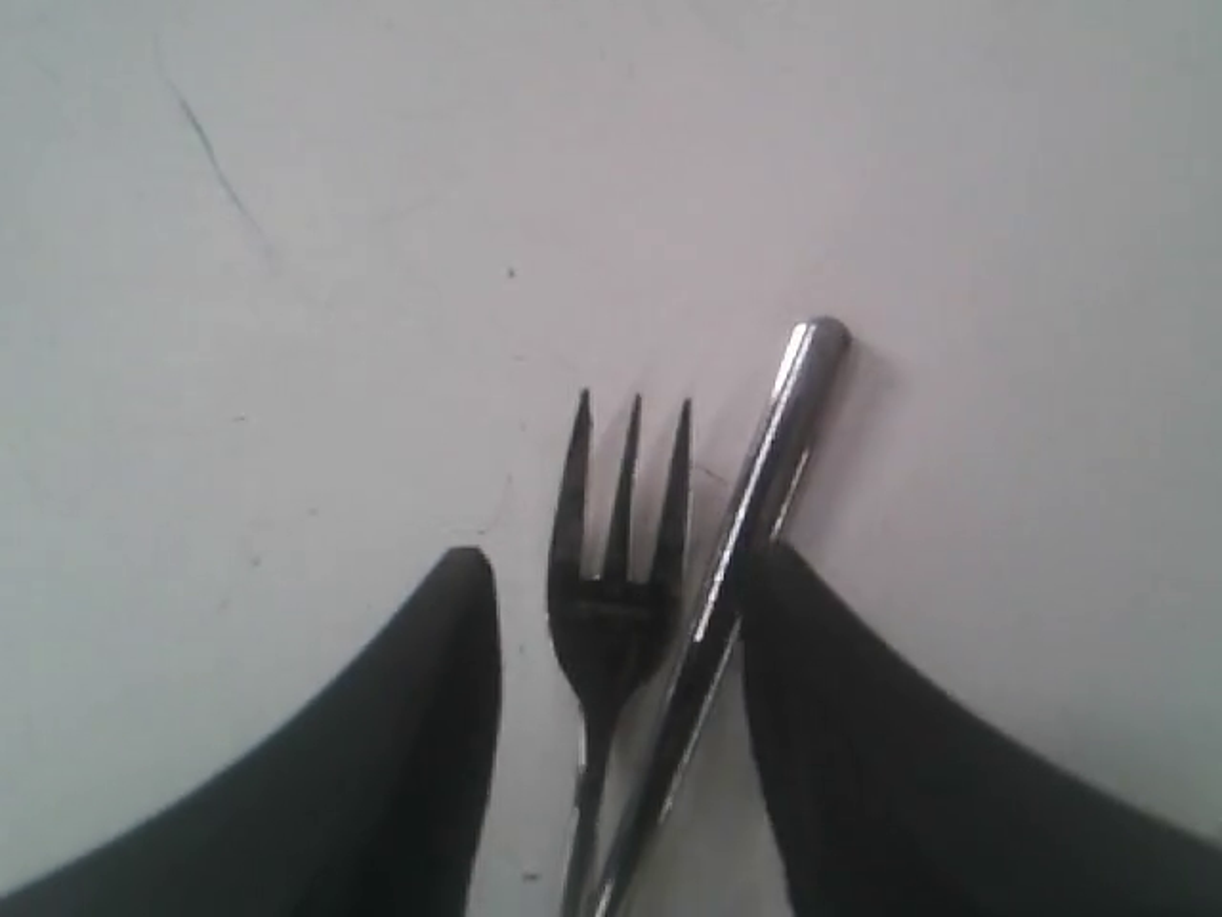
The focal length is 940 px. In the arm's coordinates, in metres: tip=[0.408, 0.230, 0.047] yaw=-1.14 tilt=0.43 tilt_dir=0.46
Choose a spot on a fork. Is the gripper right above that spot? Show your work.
Fork: pixel (608, 621)
Going straight down, the gripper lands at: (604, 636)
Gap right in the picture ≈ 0.001 m
Gap up in the picture ≈ 0.003 m
Picture right, in the arm's axes = (cos(yaw), sin(yaw)) = (cos(-1.14), sin(-1.14)) = (0.418, -0.909)
Picture up, in the arm's axes = (-sin(yaw), cos(yaw)) = (0.909, 0.418)
Move = gap right × picture right + gap up × picture up = 0.001 × (0.418, -0.909) + 0.003 × (0.909, 0.418) = (0.003, 0.000) m
New position = tip + move = (0.408, 0.230) + (0.003, 0.000) = (0.411, 0.230) m
Distance to move = √(0.003² + 0.000²) = 0.003 m
Lined up (within 0.02 m)? 0.003 < 0.02, so yes
